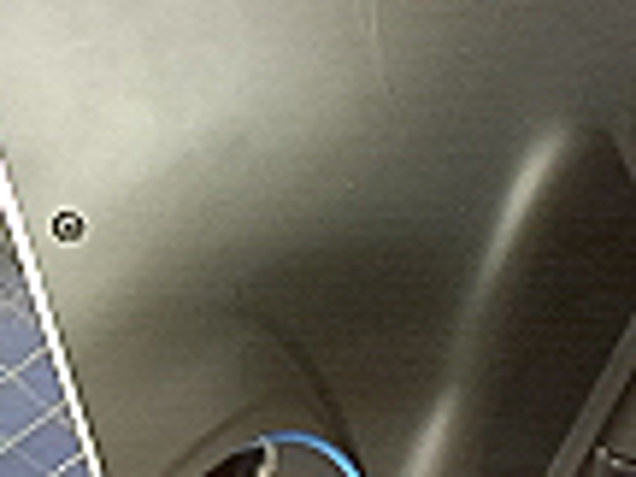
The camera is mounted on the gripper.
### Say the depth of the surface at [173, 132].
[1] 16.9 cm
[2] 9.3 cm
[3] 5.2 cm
[1]

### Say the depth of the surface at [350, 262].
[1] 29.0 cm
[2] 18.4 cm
[2]

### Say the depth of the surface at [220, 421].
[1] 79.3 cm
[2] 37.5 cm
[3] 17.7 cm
[3]

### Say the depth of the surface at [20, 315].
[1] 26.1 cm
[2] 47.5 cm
[2]

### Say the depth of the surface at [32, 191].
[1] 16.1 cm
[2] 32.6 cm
[1]

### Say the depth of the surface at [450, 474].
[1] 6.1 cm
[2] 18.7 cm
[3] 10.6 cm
[2]

